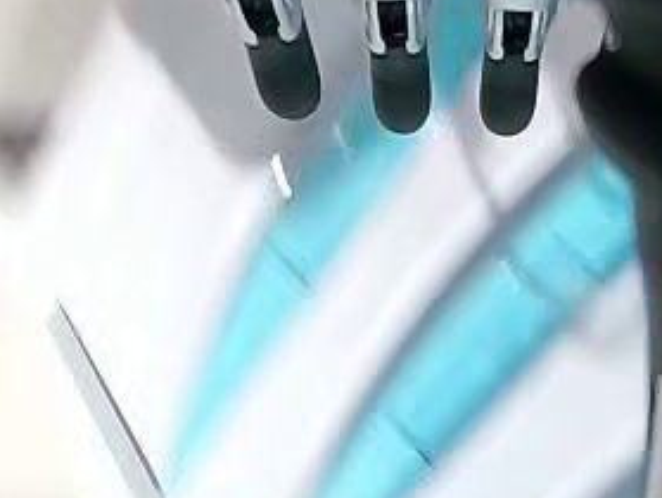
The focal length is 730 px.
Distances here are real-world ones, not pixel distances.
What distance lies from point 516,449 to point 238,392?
0.530ft

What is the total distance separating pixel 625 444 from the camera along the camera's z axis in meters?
0.214

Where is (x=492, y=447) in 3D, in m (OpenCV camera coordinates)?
(0.057, 0.071, 0.251)

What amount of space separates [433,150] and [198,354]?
6.94 inches

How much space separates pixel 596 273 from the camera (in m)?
0.230

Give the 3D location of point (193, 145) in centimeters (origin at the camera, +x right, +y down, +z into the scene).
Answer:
(-7.1, -5.4, 41.7)

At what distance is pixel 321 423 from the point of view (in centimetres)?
31.7

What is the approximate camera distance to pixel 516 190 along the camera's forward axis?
25.8 centimetres

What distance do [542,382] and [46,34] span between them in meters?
0.544

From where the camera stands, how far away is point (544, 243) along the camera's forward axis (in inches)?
9.73

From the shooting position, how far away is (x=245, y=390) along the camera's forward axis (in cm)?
36.0

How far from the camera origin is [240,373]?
1.191 feet

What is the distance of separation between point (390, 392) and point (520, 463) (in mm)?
66

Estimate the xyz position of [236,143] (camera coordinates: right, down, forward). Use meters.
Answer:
(-0.046, -0.053, 0.390)

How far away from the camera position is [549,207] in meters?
0.248

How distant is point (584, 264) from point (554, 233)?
17mm

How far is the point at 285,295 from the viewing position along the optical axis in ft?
1.136
